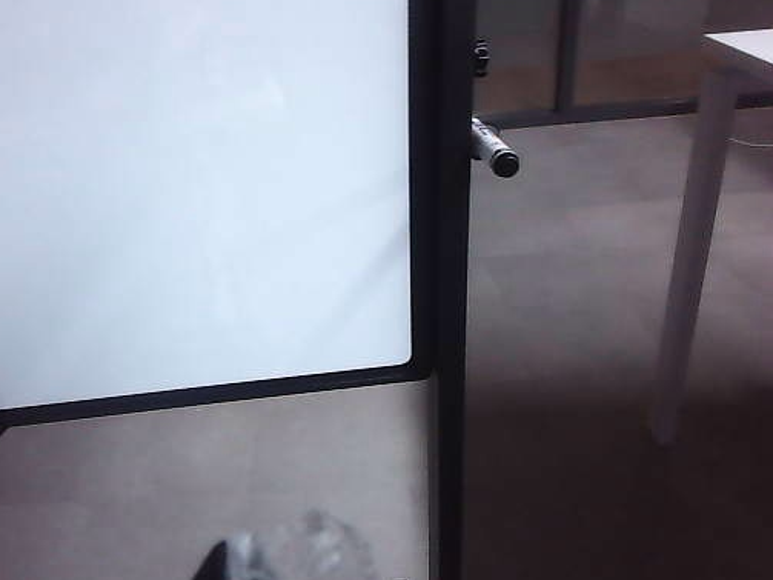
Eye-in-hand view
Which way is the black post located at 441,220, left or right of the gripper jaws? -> right
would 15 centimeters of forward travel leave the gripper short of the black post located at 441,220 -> yes
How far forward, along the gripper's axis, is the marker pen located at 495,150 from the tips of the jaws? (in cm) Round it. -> 36
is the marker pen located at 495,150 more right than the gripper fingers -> yes
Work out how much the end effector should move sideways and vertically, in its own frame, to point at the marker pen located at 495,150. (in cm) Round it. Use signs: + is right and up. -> 12, -8
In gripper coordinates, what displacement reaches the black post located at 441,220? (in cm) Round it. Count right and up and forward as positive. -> 9, -13, 36
